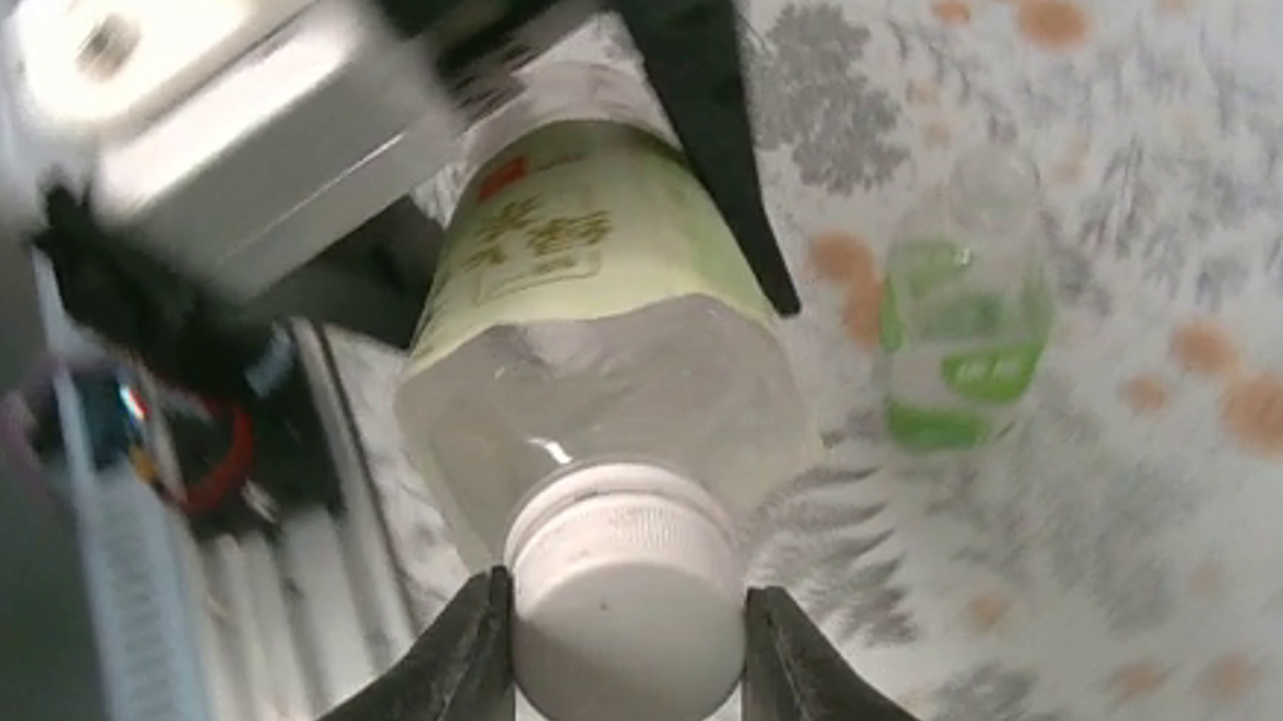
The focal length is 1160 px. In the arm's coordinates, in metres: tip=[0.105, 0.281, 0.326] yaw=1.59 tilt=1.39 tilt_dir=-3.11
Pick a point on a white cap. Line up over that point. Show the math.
White cap: pixel (628, 611)
Spot straight below the gripper: (636, 603)
Offset right in the image ~ 0.001 m
Offset up in the image ~ -0.005 m
Image right, in the arm's axes = (cos(yaw), sin(yaw)) = (cos(1.59), sin(1.59)) = (-0.019, 1.000)
Image up, in the arm's axes = (-sin(yaw), cos(yaw)) = (-1.000, -0.019)
Move = offset right * image right + offset up * image up = 0.001 * (-0.019, 1.000) + (-0.005) * (-1.000, -0.019) = (0.005, 0.001) m
Target = tip + move = (0.105, 0.281) + (0.005, 0.001) = (0.110, 0.282) m
Length of the move = sqrt(0.005**2 + 0.001**2) = 0.005 m
Already lined up (within 0.02 m)? 0.005 < 0.02, so yes
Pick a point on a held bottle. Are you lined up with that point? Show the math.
Held bottle: pixel (590, 312)
Spot straight below the gripper: (636, 603)
Offset right in the image ~ -0.007 m
Offset up in the image ~ 0.046 m
Image right, in the arm's axes = (cos(yaw), sin(yaw)) = (cos(1.59), sin(1.59)) = (-0.019, 1.000)
Image up, in the arm's axes = (-sin(yaw), cos(yaw)) = (-1.000, -0.019)
Move = offset right * image right + offset up * image up = -0.007 * (-0.019, 1.000) + 0.046 * (-1.000, -0.019) = (-0.046, -0.008) m
Target = tip + move = (0.105, 0.281) + (-0.046, -0.008) = (0.059, 0.273) m
Length of the move = sqrt((-0.046)**2 + (-0.008)**2) = 0.047 m
Lined up (within 0.02 m)? 0.047 >= 0.02, so no
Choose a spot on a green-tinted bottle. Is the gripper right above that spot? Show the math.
Green-tinted bottle: pixel (971, 318)
Spot straight below the gripper: (636, 603)
Offset right in the image ~ 0.099 m
Offset up in the image ~ 0.194 m
Image right, in the arm's axes = (cos(yaw), sin(yaw)) = (cos(1.59), sin(1.59)) = (-0.019, 1.000)
Image up, in the arm's axes = (-sin(yaw), cos(yaw)) = (-1.000, -0.019)
Move = offset right * image right + offset up * image up = 0.099 * (-0.019, 1.000) + 0.194 * (-1.000, -0.019) = (-0.196, 0.095) m
Target = tip + move = (0.105, 0.281) + (-0.196, 0.095) = (-0.091, 0.376) m
Length of the move = sqrt((-0.196)**2 + 0.095**2) = 0.218 m
Lined up (within 0.02 m)? 0.218 >= 0.02, so no
